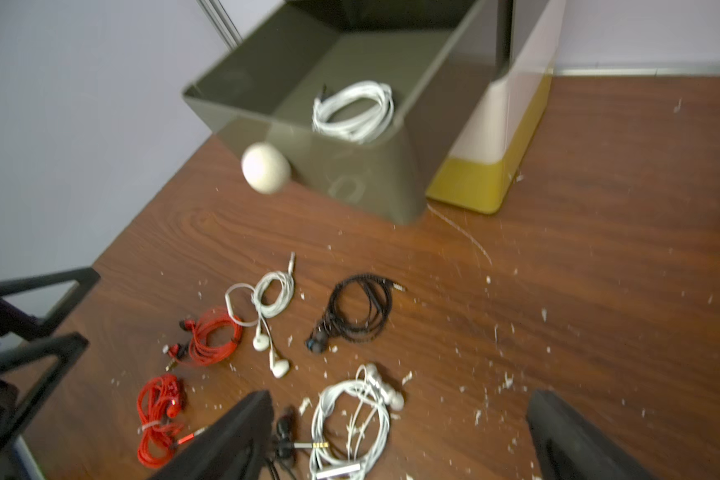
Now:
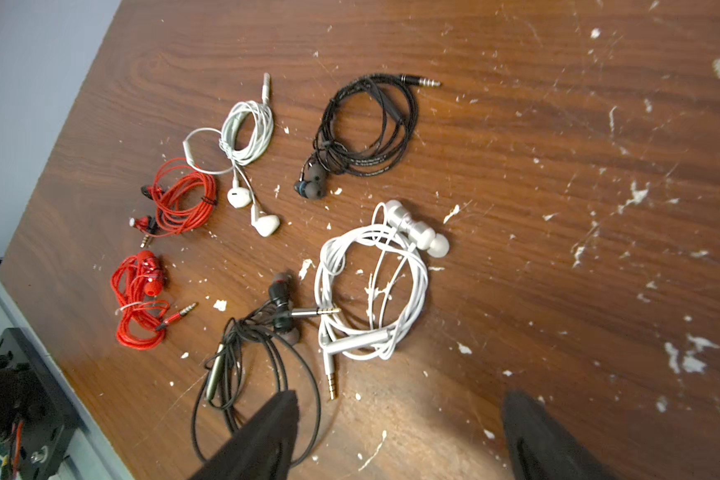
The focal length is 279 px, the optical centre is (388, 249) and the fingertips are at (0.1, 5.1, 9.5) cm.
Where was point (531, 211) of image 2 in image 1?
[453, 383]
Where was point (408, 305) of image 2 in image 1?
[375, 444]
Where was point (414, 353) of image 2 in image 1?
out of view
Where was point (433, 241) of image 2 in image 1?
[394, 398]
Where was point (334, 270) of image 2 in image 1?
[326, 412]
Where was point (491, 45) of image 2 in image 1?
[435, 272]
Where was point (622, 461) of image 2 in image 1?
out of view
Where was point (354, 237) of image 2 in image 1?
[343, 388]
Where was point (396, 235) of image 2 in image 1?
[371, 390]
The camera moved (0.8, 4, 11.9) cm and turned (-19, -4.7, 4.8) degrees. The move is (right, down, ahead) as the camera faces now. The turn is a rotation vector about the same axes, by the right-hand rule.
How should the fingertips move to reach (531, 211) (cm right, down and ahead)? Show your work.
In image 1: (453, 383)
Lens distortion: small, but non-square pixels can throw off triangulation
Depth: about 15.1 cm
Right of the camera: about 7.7 cm
Down from the camera: about -1.9 cm
Offset = (right, down, depth) - fingertips = (7.7, -1.9, 15.1) - (0.1, 5.1, 9.5) = (7.6, -7.0, 5.6) cm
Between the fingers? no
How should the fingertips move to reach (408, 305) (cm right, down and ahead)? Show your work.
In image 1: (375, 444)
Lens distortion: small, but non-square pixels can throw off triangulation
Depth: about 15.5 cm
Right of the camera: about 1.1 cm
Down from the camera: about 2.9 cm
Offset = (right, down, depth) - fingertips = (1.1, 2.9, 15.5) - (0.1, 5.1, 9.5) = (1.0, -2.2, 6.0) cm
Between the fingers? no
